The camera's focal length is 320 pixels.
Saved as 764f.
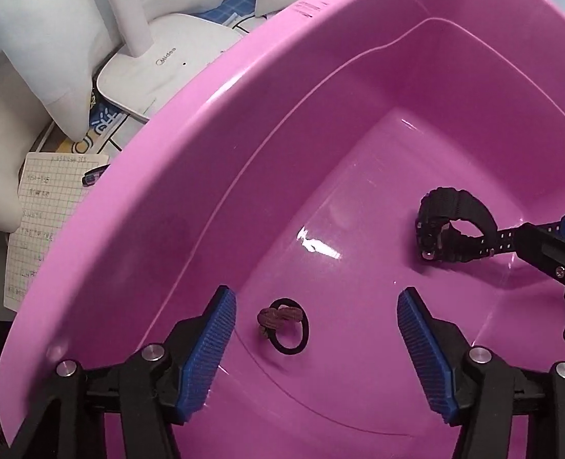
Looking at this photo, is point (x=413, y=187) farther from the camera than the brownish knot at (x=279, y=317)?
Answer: Yes
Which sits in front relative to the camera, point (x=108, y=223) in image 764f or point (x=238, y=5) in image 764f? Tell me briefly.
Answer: Point (x=108, y=223) in image 764f, it seems.
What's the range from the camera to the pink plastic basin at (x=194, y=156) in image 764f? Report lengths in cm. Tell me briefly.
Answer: Roughly 8 cm.
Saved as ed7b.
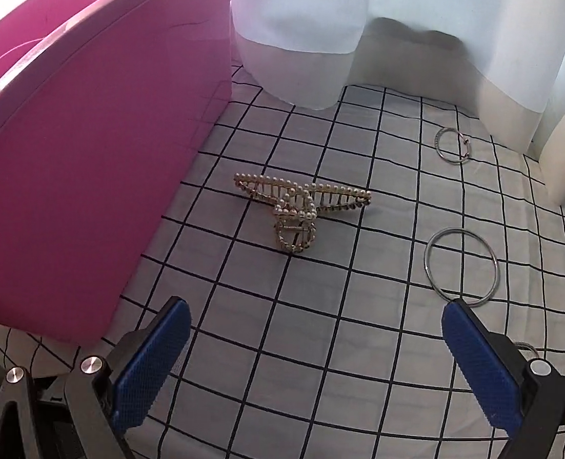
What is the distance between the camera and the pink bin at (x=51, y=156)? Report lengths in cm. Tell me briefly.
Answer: Approximately 12 cm.
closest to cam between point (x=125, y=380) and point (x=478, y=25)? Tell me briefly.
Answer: Point (x=125, y=380) is closer to the camera.
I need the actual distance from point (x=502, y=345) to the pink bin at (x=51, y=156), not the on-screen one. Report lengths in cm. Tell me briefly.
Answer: The distance is about 19 cm.
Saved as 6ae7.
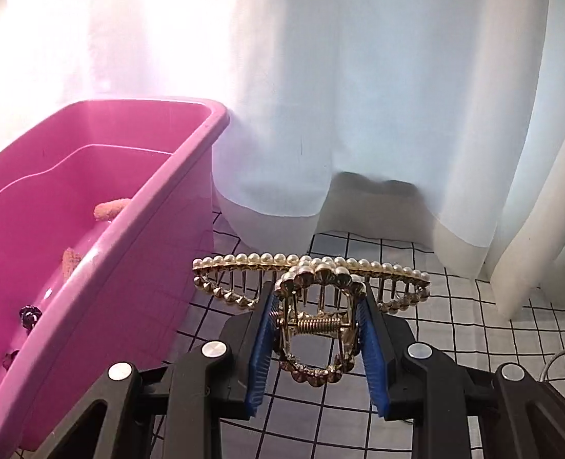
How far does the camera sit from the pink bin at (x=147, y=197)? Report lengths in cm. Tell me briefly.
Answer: Somewhere near 18 cm.
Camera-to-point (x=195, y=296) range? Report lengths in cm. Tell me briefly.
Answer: Roughly 35 cm.
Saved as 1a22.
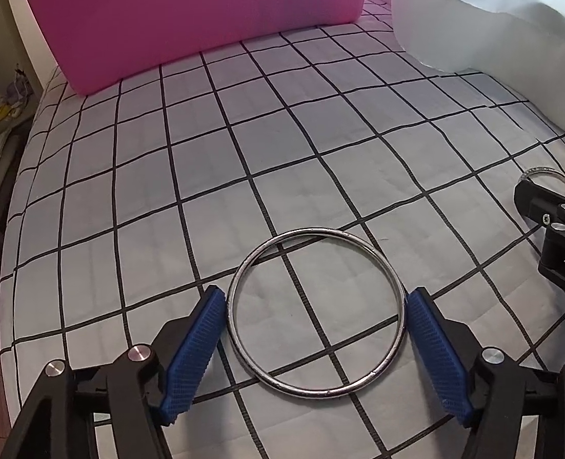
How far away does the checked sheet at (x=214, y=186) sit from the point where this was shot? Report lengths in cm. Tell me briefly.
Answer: Depth: 16 cm.
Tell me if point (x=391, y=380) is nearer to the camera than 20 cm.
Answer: Yes
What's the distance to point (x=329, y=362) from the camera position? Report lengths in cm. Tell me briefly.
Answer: About 11 cm.
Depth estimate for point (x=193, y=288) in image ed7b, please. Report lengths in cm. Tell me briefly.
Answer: The depth is 23 cm.
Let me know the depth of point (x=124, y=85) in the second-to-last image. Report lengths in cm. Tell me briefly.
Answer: It's 34 cm away.
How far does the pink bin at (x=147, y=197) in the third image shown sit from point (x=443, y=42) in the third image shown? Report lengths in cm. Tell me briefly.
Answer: roughly 31 cm
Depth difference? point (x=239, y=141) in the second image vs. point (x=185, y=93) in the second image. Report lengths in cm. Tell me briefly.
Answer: Point (x=239, y=141) in the second image is 8 cm farther back.
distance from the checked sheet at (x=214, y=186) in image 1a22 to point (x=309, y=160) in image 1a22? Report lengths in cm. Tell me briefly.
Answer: About 5 cm, straight-line.
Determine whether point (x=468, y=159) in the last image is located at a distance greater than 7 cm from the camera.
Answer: Yes
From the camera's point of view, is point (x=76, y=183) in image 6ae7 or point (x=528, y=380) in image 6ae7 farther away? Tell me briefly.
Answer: Point (x=76, y=183) in image 6ae7, by depth.
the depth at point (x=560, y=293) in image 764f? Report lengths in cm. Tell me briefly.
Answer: 17 cm.
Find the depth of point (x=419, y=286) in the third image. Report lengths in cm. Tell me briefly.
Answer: 13 cm or so.
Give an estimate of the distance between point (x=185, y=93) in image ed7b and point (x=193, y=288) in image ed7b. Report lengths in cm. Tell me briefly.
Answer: roughly 15 cm
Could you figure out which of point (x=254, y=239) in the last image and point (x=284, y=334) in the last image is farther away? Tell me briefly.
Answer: Point (x=254, y=239) in the last image, it's more distant.
